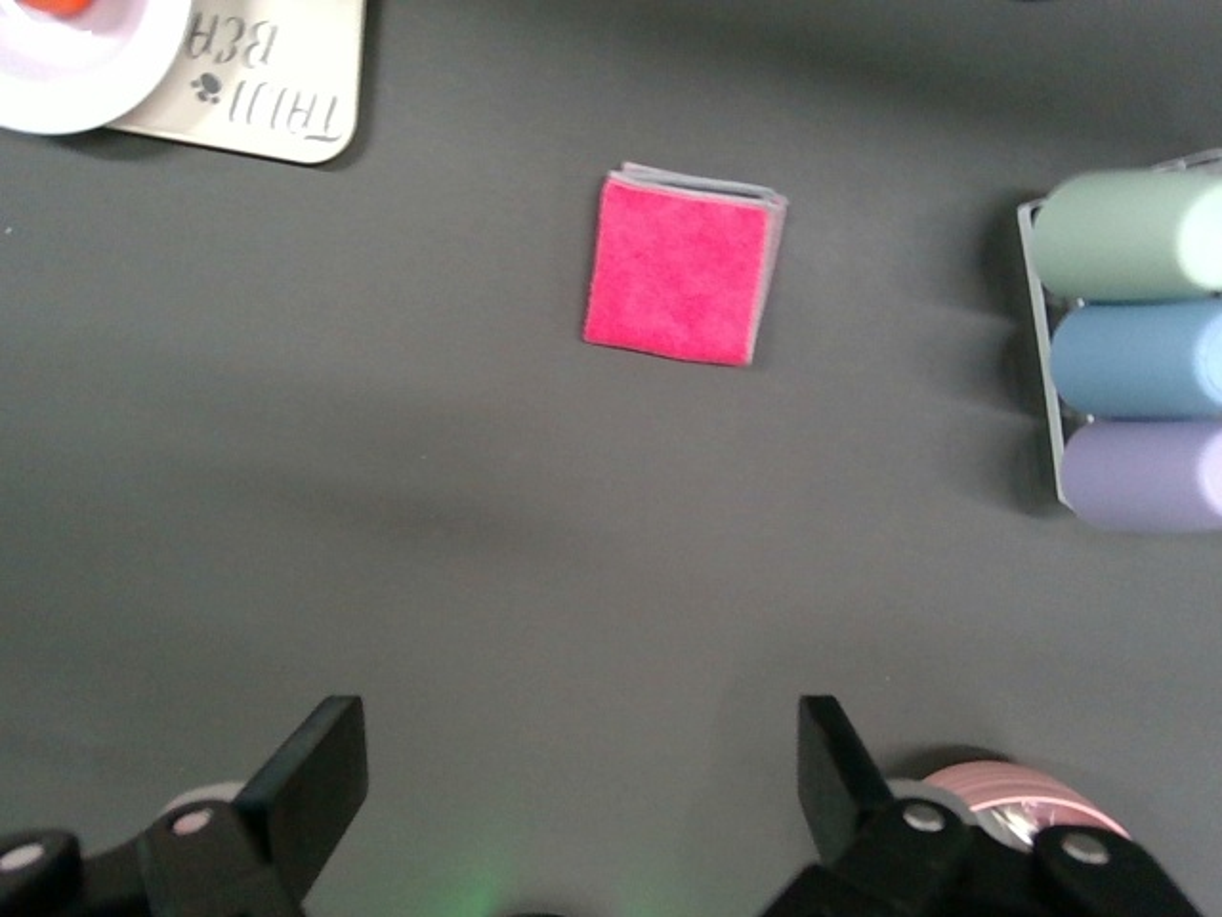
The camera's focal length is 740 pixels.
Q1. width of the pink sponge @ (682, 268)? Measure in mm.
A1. 124 millimeters.

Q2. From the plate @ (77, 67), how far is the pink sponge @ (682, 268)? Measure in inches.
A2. 17 inches.

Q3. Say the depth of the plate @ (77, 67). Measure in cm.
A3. 51 centimeters.

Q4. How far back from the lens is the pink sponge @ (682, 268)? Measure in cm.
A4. 51 centimeters.

